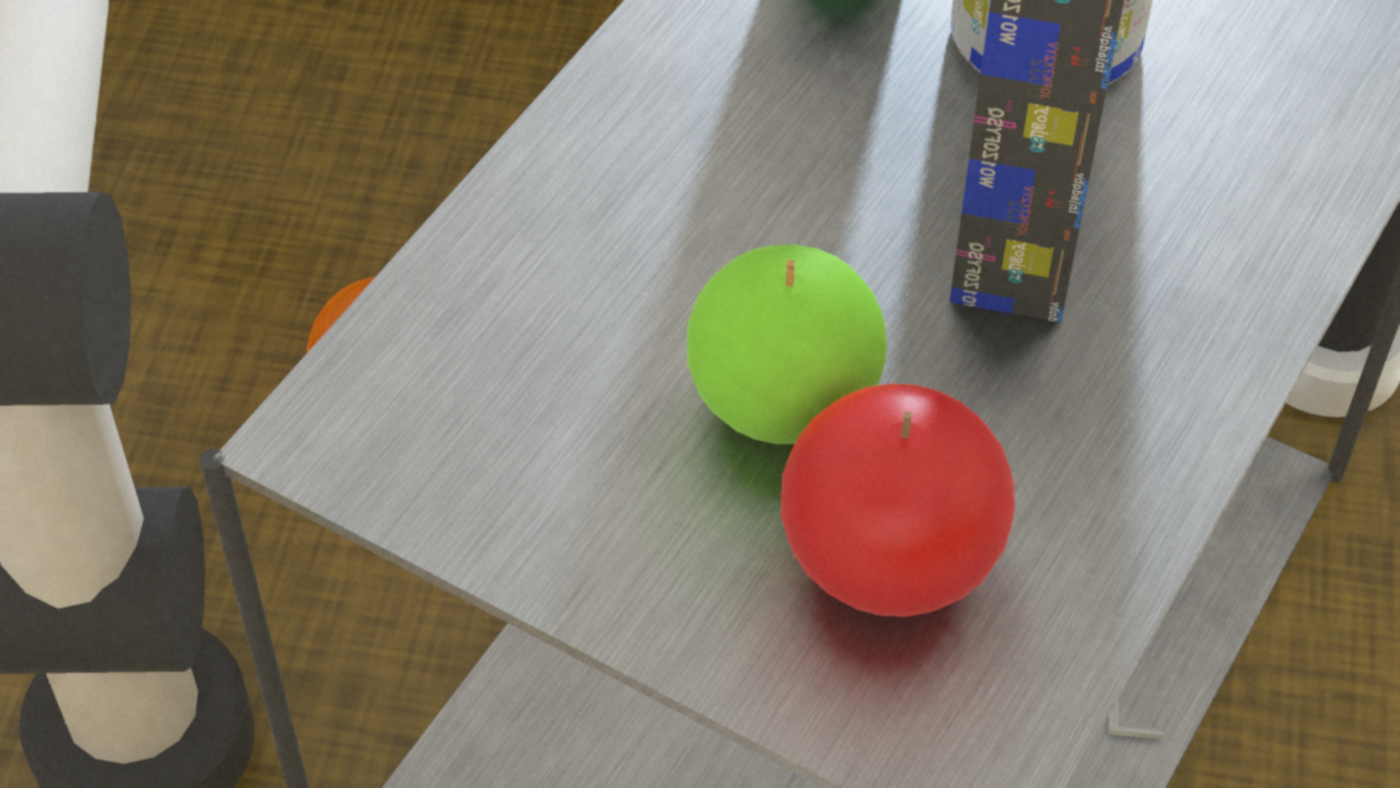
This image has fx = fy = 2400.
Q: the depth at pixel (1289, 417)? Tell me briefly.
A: Pixel (1289, 417) appears at a camera distance of 1.188m.
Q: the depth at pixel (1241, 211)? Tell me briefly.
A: By my estimate, pixel (1241, 211) is 0.863m from the camera.
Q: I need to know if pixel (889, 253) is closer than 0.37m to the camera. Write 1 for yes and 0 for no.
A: 0
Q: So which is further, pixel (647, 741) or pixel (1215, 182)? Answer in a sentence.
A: Of pixel (647, 741) and pixel (1215, 182), the one sitting further away is pixel (647, 741).
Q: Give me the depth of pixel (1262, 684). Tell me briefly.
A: Measured from the camera, pixel (1262, 684) is 1.093m away.
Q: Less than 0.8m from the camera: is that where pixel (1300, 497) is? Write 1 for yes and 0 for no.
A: 0
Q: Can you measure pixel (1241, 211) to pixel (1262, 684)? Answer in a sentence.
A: A straight line from pixel (1241, 211) to pixel (1262, 684) would be 0.310m long.
